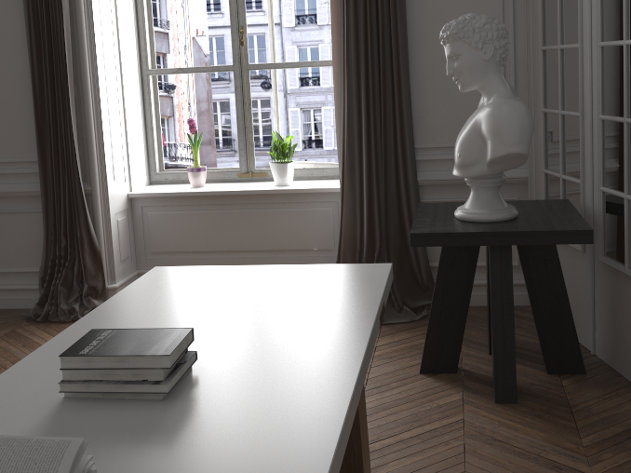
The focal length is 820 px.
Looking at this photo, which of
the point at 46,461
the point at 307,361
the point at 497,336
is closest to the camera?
the point at 46,461

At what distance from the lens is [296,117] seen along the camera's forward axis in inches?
335

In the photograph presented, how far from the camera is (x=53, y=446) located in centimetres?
148

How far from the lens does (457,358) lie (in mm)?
3914

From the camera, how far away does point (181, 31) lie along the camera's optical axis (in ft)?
27.4

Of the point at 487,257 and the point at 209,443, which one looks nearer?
the point at 209,443

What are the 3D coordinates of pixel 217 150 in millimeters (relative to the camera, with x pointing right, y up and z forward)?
(-1031, 907, 8618)

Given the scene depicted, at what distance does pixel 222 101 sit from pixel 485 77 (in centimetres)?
529

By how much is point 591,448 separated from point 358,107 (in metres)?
2.32

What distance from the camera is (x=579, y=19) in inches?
151

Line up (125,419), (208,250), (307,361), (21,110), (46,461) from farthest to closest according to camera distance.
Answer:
(208,250)
(21,110)
(307,361)
(125,419)
(46,461)

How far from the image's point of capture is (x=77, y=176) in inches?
202

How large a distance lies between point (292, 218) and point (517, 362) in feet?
6.36

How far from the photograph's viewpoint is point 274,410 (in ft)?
5.88

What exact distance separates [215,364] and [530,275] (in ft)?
6.88

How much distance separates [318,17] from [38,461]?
7307 millimetres

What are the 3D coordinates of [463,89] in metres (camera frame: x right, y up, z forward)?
(0.66, 0.65, 3.60)

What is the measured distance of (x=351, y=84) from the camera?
4.72 m

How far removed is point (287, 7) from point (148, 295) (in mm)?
6081

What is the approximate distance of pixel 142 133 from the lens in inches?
227

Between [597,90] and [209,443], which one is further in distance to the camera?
[597,90]

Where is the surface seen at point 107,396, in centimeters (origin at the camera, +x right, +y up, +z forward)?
(-47, -36, 191)

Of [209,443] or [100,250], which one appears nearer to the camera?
[209,443]
